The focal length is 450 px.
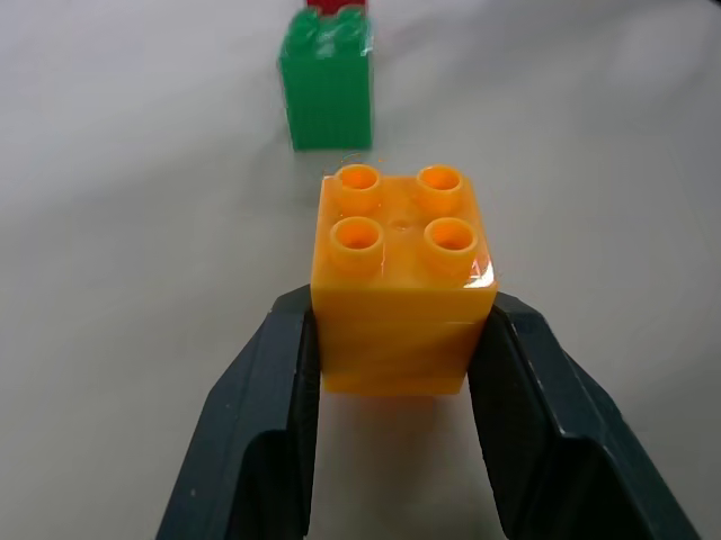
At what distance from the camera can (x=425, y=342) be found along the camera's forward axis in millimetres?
85

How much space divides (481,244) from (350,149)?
0.112 metres

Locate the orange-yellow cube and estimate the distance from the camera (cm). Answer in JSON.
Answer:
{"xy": [404, 282], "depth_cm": 7.6}

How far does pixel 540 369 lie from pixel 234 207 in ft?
0.416

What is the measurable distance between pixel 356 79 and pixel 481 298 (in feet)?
0.378

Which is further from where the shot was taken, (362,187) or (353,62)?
(353,62)

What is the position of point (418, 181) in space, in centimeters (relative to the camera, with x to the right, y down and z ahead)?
(1.2, -1.8, 9.1)

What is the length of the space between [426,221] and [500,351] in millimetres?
29

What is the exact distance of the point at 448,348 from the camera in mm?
86

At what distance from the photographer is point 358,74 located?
0.524 feet

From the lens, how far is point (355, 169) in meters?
0.097

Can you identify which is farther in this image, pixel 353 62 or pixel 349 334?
pixel 353 62

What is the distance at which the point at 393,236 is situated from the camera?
0.084 metres

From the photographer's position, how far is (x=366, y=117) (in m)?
0.172

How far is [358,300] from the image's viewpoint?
78 mm

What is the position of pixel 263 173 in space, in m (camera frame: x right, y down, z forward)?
(-0.039, -0.039, 0.176)

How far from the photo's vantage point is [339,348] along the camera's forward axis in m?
0.087

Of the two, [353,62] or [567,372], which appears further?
[353,62]
